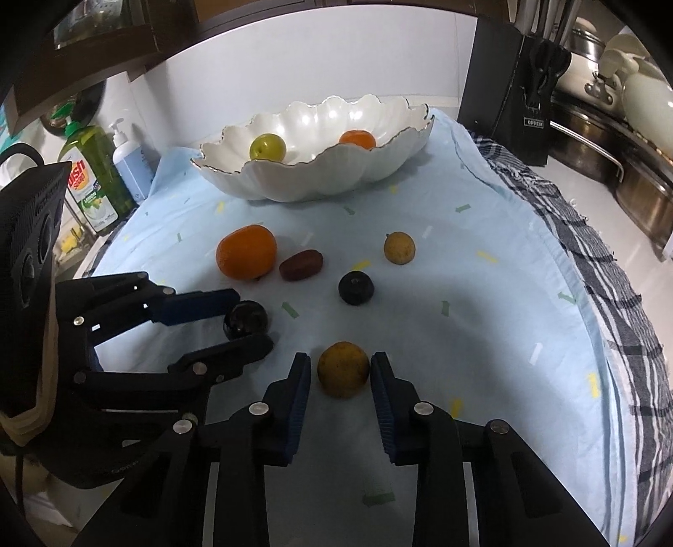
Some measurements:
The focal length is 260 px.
[INFO] the dull yellow-orange round fruit at pixel (343, 369) distance to camera: 11.4 centimeters
[INFO] the spot at pixel (280, 125) distance to camera: 34.6 centimeters
[INFO] the spot at pixel (400, 428) distance to camera: 7.0 centimeters
[INFO] the spot at pixel (359, 289) distance to camera: 15.8 centimeters
[INFO] the spot at pixel (366, 452) distance to camera: 10.3 centimeters
